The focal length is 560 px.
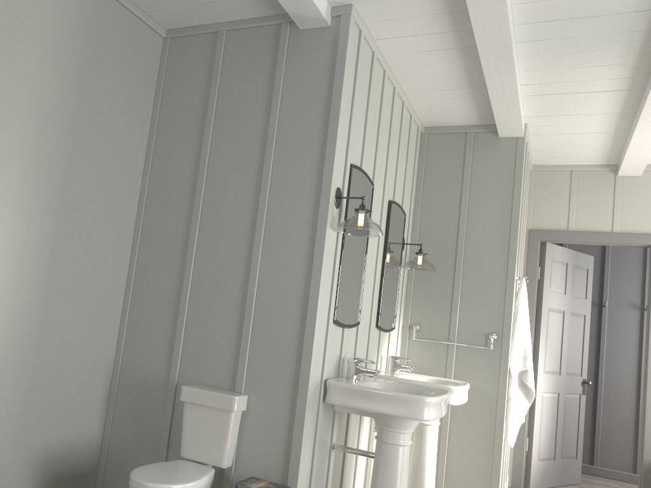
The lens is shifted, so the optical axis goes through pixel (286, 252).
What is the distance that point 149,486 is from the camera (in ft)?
7.61

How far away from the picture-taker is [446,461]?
3.98 m

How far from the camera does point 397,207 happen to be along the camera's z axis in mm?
3820

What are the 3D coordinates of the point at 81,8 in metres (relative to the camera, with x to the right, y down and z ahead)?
(-1.01, -1.21, 2.78)

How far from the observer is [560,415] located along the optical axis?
4.96 meters

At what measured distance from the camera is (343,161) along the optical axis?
2.89 metres

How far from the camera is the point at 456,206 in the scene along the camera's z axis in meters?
4.23

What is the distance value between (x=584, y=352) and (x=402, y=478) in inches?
130

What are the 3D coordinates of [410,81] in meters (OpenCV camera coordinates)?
(0.80, -1.11, 3.63)

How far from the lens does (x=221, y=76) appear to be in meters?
3.13

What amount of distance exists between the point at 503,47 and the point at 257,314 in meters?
1.86

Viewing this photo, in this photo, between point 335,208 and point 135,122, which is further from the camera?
point 135,122

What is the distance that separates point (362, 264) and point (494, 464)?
71.3 inches

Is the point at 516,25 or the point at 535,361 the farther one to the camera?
the point at 535,361

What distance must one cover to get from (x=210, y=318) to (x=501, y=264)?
2247 mm

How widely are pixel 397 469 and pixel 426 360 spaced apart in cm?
150

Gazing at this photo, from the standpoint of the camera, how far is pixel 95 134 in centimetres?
291

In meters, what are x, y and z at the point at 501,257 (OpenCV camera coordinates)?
(1.55, 0.03, 4.04)

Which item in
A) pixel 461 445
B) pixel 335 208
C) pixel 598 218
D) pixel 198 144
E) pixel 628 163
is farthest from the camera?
pixel 598 218

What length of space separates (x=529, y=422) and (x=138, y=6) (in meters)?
4.34

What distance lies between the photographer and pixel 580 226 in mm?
4776

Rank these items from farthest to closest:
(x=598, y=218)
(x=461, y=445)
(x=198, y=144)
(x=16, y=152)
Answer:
1. (x=598, y=218)
2. (x=461, y=445)
3. (x=198, y=144)
4. (x=16, y=152)
